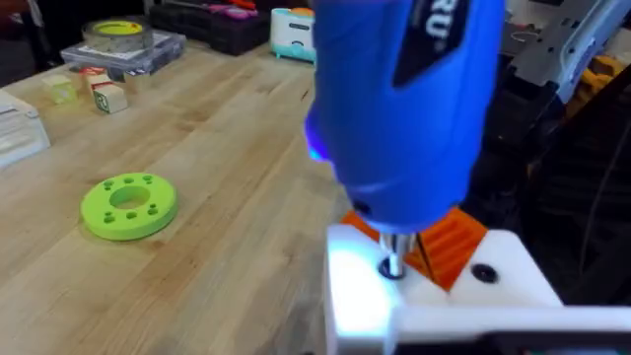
- Answer this for the image: the surface at (60, 321) closer to the camera than the surface at (129, 99)? True or false?
- True.
- Which of these is closer to the viewer: the surface at (399, 193) or the surface at (127, 210)? Reply in plain English.
- Between the surface at (127, 210) and the surface at (399, 193), the nearer to the camera turns out to be the surface at (399, 193).
- How far does the surface at (133, 73) lie from the point of view of this shot? Reply in plain English.
- The z-distance from the camera to the surface at (133, 73) is 58 centimetres.
- Please report the distance between the lens and the surface at (148, 19). Reply in plain English.
- The camera is separated from the surface at (148, 19) by 81 centimetres.
- For this image, determine the depth of the surface at (109, 121). Reply in plain English.
- Seen from the camera, the surface at (109, 121) lies at a depth of 51 centimetres.
